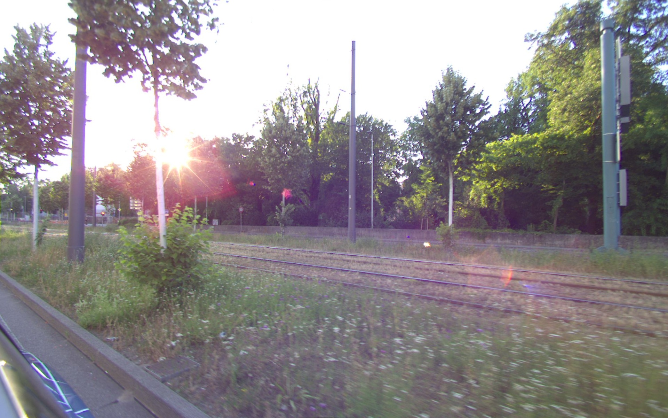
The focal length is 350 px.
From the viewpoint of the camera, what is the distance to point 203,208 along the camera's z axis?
48.9 metres

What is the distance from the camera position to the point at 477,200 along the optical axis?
1007 inches

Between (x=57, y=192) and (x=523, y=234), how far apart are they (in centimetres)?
6099

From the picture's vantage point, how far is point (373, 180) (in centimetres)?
3116

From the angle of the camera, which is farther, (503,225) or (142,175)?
(142,175)

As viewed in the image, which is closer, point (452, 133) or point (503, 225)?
point (452, 133)

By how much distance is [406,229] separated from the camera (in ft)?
96.2

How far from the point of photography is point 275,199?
38083 millimetres

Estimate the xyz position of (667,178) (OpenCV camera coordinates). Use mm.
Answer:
(20973, -1779, 21505)

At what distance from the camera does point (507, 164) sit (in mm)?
23281

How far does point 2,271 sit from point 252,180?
113 feet

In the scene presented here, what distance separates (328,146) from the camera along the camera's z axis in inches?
1219

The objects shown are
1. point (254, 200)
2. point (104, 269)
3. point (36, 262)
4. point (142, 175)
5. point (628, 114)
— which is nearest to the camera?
point (104, 269)

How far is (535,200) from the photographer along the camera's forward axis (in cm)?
2578

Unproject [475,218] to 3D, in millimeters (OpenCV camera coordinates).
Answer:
(10740, 758, 25454)

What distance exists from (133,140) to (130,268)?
6794 centimetres

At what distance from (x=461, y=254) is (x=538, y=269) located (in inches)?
115

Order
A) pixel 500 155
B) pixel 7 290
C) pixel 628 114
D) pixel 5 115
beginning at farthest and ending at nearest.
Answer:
pixel 500 155
pixel 628 114
pixel 5 115
pixel 7 290

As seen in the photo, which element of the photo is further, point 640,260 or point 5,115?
point 5,115

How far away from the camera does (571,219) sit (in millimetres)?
23673

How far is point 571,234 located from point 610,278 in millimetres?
14628

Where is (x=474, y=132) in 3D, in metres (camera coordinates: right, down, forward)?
(5.38, -2.70, 12.82)

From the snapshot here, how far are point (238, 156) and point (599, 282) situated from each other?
3825 centimetres
